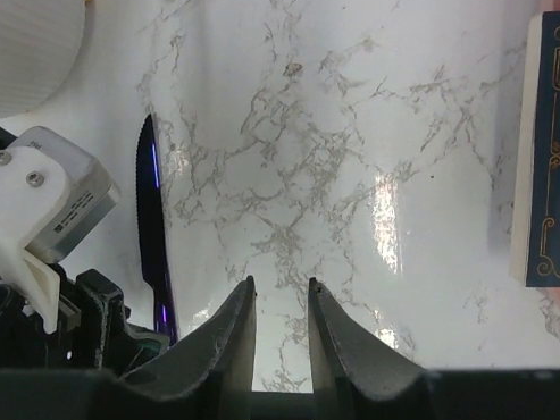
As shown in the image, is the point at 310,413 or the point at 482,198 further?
the point at 310,413

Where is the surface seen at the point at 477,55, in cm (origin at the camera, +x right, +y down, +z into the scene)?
(12.3, -9.6, 27.6)

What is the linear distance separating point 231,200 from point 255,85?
0.078 metres

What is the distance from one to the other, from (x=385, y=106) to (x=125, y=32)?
0.589ft

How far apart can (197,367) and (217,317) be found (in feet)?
0.100

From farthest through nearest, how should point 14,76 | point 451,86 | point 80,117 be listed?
point 80,117 > point 451,86 > point 14,76

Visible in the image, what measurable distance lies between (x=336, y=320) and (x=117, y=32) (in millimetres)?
274

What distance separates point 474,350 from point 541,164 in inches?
5.48

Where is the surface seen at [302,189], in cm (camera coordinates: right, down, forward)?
(1.5, -1.4, 30.1)

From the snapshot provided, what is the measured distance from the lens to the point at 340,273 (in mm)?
306

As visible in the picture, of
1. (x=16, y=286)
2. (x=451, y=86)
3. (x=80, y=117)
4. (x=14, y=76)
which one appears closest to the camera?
(x=16, y=286)

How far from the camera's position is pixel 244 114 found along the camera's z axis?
299 mm

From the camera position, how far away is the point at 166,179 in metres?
0.313

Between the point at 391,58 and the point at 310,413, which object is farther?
the point at 310,413

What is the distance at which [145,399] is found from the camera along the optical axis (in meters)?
0.041

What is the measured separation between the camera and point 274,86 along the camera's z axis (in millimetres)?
295

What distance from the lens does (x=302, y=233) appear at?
0.305 meters

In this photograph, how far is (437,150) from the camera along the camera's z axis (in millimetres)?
286

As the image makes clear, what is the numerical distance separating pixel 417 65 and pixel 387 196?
0.278 feet

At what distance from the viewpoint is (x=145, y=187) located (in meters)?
0.315

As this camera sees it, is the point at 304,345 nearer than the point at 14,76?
No

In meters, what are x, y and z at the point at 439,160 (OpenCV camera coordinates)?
(0.103, -0.032, 0.287)

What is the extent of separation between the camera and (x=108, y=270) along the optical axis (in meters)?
0.328
